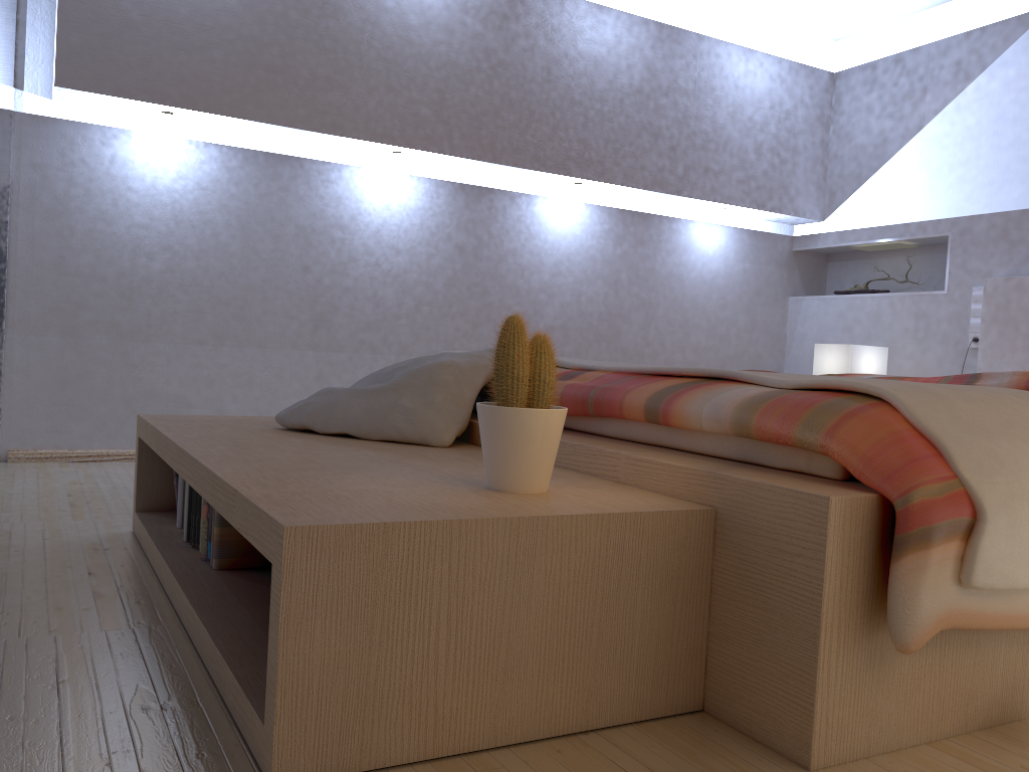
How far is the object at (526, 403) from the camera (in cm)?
139.9
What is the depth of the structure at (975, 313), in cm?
419.5
